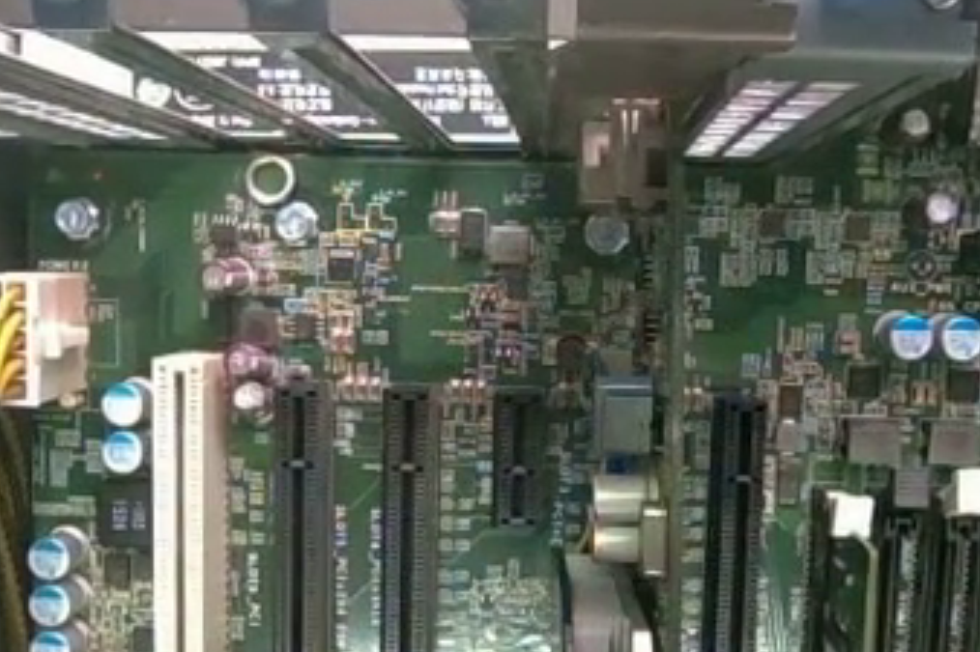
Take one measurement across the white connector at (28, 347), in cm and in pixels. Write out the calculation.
Actual span: about 2.3 cm
Endpoints: (28, 273), (28, 407)
Span in pixels = 407 - 273 = 134 px
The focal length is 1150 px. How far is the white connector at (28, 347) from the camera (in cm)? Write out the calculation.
Distance from the camera = focal length * actual span / span in pixels = 1150 * 2.3 / 134 = 19.7 cm
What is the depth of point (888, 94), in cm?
13.0
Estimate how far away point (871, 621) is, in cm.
21.7
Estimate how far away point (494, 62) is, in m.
0.121
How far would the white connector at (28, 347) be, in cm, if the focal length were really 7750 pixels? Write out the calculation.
Distance from the camera = focal length * actual span / span in pixels = 7750 * 2.3 / 134 = 133.0 cm
